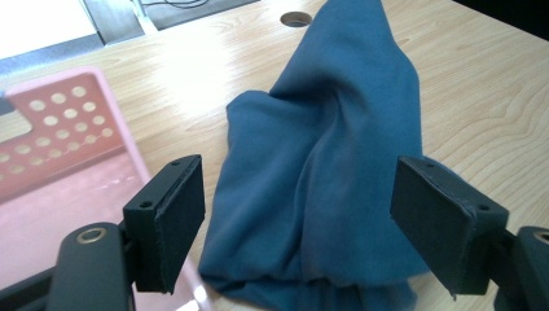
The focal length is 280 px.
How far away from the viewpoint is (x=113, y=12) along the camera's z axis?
1.75m

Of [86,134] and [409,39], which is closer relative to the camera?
[86,134]

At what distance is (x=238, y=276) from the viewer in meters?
0.19

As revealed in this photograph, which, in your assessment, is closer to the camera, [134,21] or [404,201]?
[404,201]

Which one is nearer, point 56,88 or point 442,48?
point 56,88

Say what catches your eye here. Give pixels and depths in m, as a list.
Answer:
- blue cloth [324, 175]: 0.157 m
- basket [58, 149]: 0.247 m

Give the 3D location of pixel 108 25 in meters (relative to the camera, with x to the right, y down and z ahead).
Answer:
(-0.994, -0.779, 1.664)

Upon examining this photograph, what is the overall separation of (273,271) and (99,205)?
0.541ft

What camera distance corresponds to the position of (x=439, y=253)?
0.247ft

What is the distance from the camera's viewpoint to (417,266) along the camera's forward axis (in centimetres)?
14.1

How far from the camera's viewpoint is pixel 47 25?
1367 mm

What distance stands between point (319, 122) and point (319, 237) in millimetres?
89

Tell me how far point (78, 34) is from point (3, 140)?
1.60 m

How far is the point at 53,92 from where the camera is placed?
0.22m

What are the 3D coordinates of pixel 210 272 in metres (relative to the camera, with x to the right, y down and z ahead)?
(-0.044, 0.080, 0.192)

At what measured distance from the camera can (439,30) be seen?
40.4cm

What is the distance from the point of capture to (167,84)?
0.34 metres

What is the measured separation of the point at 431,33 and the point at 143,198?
1.501 ft
